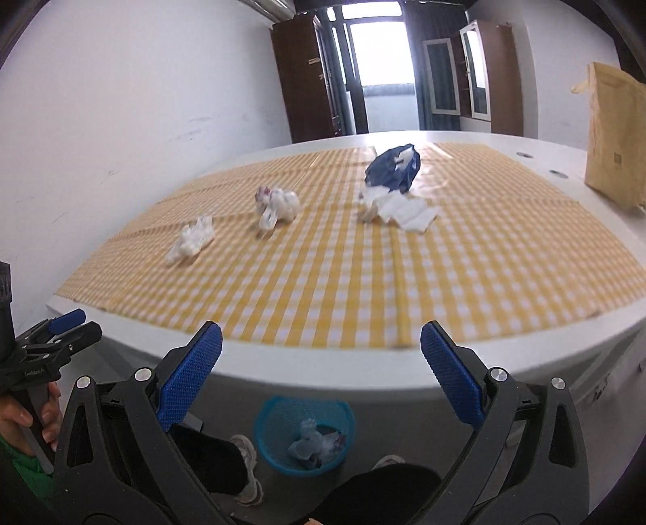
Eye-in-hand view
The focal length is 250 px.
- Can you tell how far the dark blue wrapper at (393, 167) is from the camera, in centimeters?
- Close to 37.1 cm.
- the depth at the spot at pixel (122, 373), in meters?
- It's 0.484 m away.
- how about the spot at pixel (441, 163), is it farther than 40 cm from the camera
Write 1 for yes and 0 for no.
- 1
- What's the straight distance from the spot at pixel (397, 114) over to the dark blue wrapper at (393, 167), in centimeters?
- Just about 350.4 cm.
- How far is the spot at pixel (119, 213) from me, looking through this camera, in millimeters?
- Depth: 651 mm.
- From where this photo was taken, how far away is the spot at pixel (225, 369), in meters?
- The spot at pixel (225, 369) sits about 0.172 m away.
